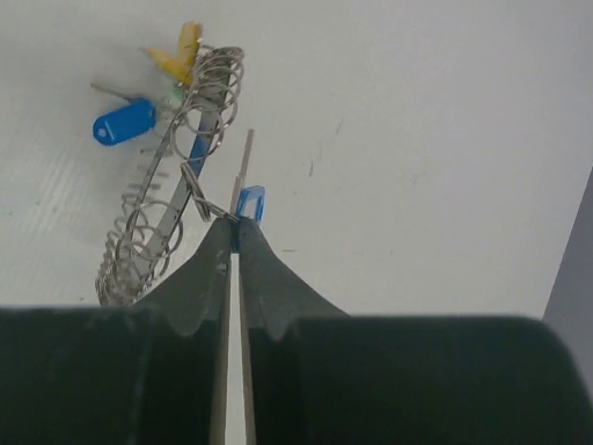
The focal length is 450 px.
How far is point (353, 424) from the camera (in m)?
0.029
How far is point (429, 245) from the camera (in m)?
0.406
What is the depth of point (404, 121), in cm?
39.6
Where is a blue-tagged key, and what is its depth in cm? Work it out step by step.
Pixel: (130, 121)
Opposite edges: (94, 137), (155, 109)
Size in pixels = sqrt((155 - 94)**2 + (137 - 109)**2) = 67 px
Actual size ~ 4.6 cm
Depth = focal length * actual size / size in pixels = 450 * 4.6 / 67 = 30.9 cm
